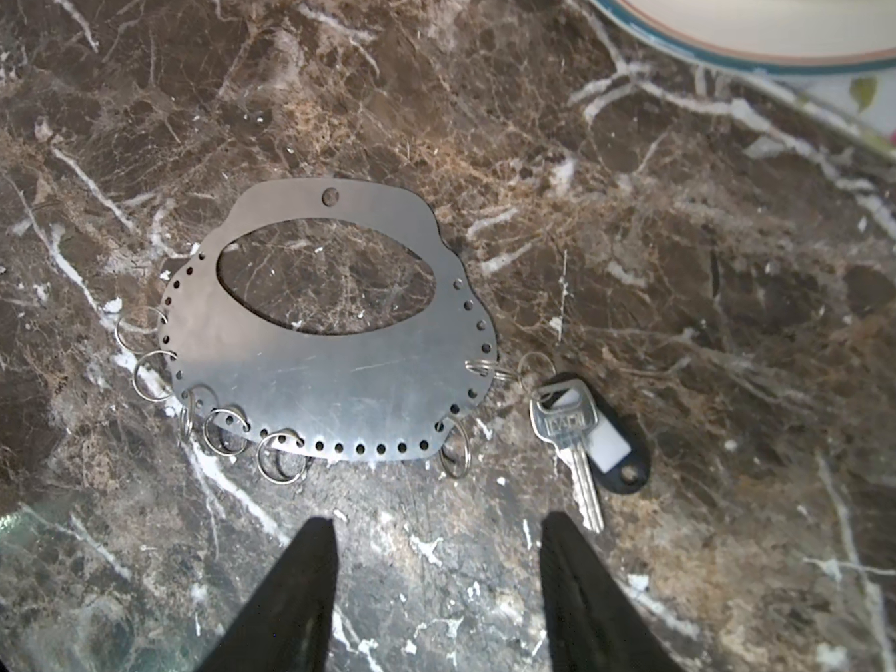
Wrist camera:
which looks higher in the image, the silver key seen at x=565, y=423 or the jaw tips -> In the image, the silver key seen at x=565, y=423 appears higher than the jaw tips.
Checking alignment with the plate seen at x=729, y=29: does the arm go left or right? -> From what I can see, right.
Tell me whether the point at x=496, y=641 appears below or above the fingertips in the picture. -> In the picture, the point at x=496, y=641 is below the fingertips.
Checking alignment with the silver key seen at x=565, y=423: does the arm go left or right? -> From what I can see, right.
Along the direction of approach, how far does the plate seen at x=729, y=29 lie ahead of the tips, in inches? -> Roughly 4.5 in ahead of the tips.
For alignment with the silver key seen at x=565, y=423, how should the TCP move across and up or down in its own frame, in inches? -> It's 1.9 in right and 1.3 in down in the gripper's frame.
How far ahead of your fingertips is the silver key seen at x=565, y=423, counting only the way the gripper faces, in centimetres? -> Something like 7.2 cm.
